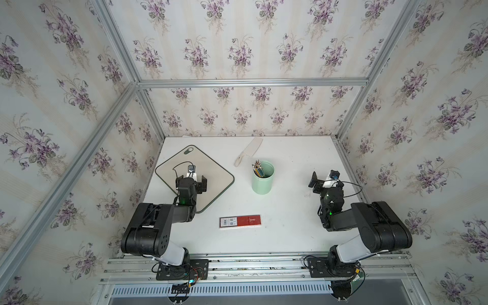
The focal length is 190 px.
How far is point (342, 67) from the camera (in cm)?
93.5
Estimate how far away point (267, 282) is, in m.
0.722
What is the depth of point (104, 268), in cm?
74.4
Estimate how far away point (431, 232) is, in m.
0.695
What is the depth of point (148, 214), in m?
0.516
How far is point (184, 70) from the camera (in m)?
0.942
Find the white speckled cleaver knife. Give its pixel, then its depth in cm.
(250, 150), 116.2 cm
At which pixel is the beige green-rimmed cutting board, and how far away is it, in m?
(218, 180), 1.007 m
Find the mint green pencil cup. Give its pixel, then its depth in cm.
(261, 185), 88.8 cm
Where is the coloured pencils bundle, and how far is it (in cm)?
(259, 171), 86.2 cm
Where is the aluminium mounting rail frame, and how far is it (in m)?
(235, 279), 0.732 m
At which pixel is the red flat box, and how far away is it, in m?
(225, 222), 0.860 m
